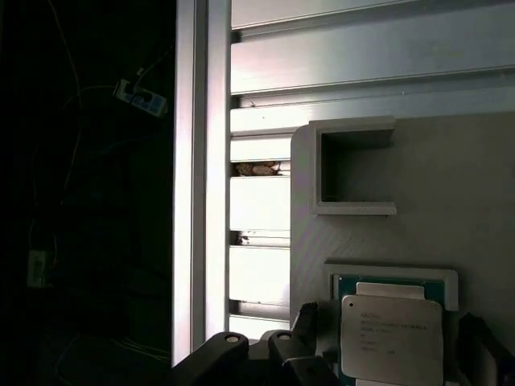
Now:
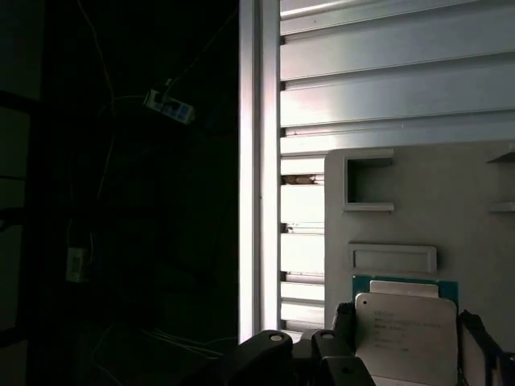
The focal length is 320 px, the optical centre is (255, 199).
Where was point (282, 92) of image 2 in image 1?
[233, 45]
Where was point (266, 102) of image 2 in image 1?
[213, 60]
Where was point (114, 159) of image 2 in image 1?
[81, 154]
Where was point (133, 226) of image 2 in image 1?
[101, 227]
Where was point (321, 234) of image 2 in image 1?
[286, 247]
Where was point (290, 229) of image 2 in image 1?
[244, 239]
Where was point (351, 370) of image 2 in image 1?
on the gripper
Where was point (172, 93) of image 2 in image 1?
[144, 83]
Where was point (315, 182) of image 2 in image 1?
[280, 172]
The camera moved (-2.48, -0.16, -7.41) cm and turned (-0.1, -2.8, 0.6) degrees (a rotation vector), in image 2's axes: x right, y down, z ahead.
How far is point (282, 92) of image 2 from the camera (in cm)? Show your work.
Match in image 1: (233, 45)
Lens distortion: small
Corrected for the turn = (233, 45) rotated by (0.1, 2.8, -0.6) degrees = (247, 45)
Disparity in y = 45 − 92 = -47 px
Pixels from centre = 45 − 199 = -154 px
Depth = (focal length × move down − pixels from centre × move ahead) ÷ disparity = (320 × (-0.16) − (-154) × (-7.41)) ÷ (-47) = (-51.2 − 1141.14) ÷ (-47) = -1192.34 ÷ (-47) = 25.4 cm
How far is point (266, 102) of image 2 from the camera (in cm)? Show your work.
Match in image 1: (213, 60)
Lens distortion: small
Corrected for the turn = (213, 60) rotated by (0.1, 2.8, -0.6) degrees = (227, 60)
Disparity in y = 60 − 102 = -42 px
Pixels from centre = 60 − 199 = -139 px
Depth = (focal length × move down − pixels from centre × move ahead) ÷ disparity = (320 × (-0.16) − (-139) × (-7.41)) ÷ (-42) = (-51.2 − 1029.99) ÷ (-42) = -1081.19 ÷ (-42) = 25.7 cm
